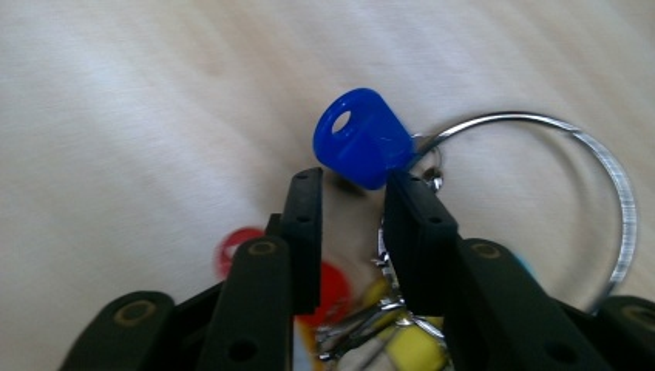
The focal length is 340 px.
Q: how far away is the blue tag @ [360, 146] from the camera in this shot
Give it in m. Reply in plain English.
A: The distance between the camera and the blue tag @ [360, 146] comes out to 0.090 m.
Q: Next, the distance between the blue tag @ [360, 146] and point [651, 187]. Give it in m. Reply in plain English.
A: The real-world distance between the blue tag @ [360, 146] and point [651, 187] is approximately 0.120 m.
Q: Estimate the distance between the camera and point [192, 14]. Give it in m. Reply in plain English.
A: The range from the camera to point [192, 14] is 0.097 m.
